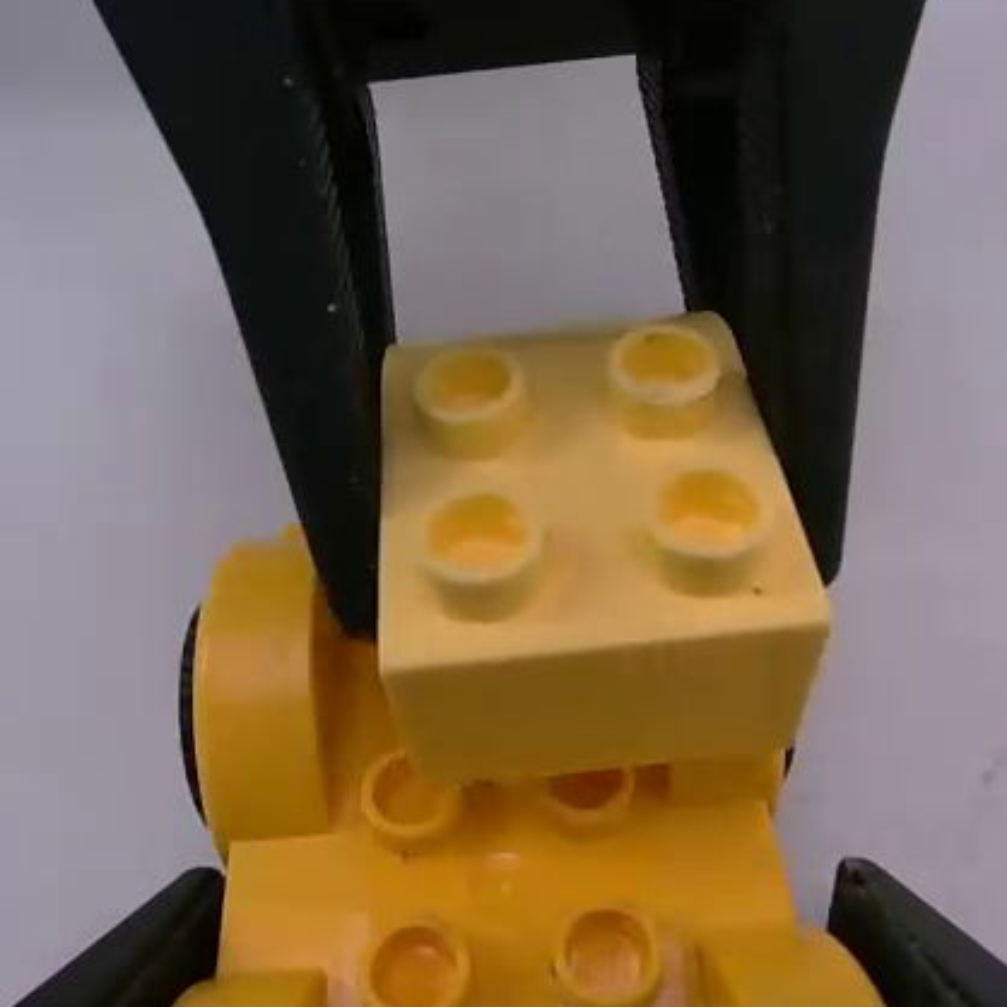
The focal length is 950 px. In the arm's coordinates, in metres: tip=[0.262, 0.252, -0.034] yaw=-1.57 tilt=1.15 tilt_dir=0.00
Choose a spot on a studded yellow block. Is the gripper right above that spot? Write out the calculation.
Studded yellow block: pixel (603, 598)
Going straight down, the gripper lands at: (530, 918)
Gap right in the image ≈ 0.005 m
Gap up in the image ≈ 0.010 m
Image right, in the arm's axes = (cos(yaw), sin(yaw)) = (cos(-1.57), sin(-1.57)) = (0.001, -1.000)
Image up, in the arm's axes = (-sin(yaw), cos(yaw)) = (1.000, 0.001)
Move = gap right × image right + gap up × image up = 0.005 × (0.001, -1.000) + 0.010 × (1.000, 0.001) = (0.010, -0.005) m
New position = tip + move = (0.262, 0.252) + (0.010, -0.005) = (0.272, 0.247) m
Distance to move = √(0.010² + (-0.005)²) = 0.011 m
Lined up (within 0.02 m)? 0.011 < 0.02, so yes
